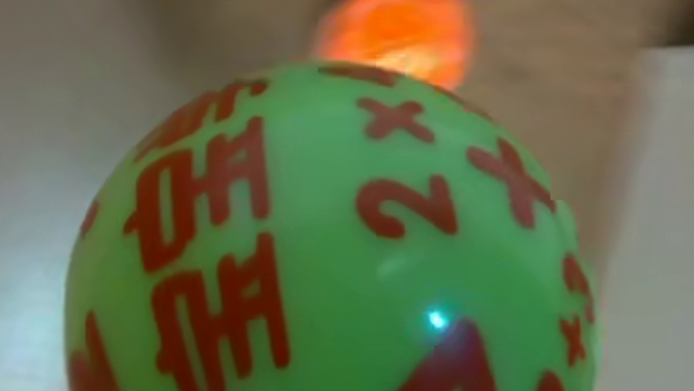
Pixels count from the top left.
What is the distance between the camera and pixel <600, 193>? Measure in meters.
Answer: 0.314 m
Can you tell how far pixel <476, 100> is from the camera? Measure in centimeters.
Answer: 27.9 cm
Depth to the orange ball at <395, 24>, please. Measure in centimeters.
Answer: 23.1 cm
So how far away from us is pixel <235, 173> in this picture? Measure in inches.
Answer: 2.5 in
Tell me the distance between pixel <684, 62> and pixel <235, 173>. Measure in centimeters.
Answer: 28.1 cm
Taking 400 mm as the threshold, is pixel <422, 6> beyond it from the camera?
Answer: nope
